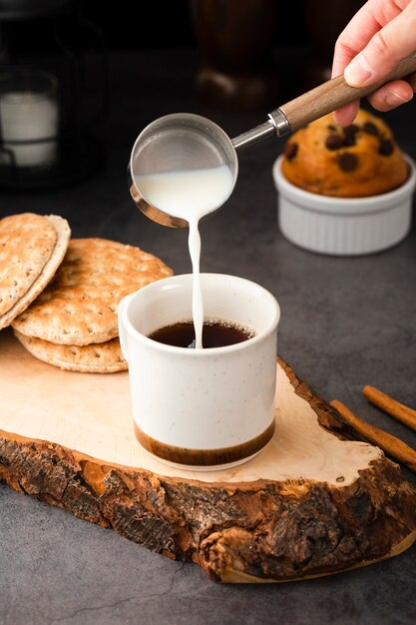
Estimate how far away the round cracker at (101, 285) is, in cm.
112.2
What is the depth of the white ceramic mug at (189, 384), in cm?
104.0
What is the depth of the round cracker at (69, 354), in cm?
110.8
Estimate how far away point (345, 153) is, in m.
1.309
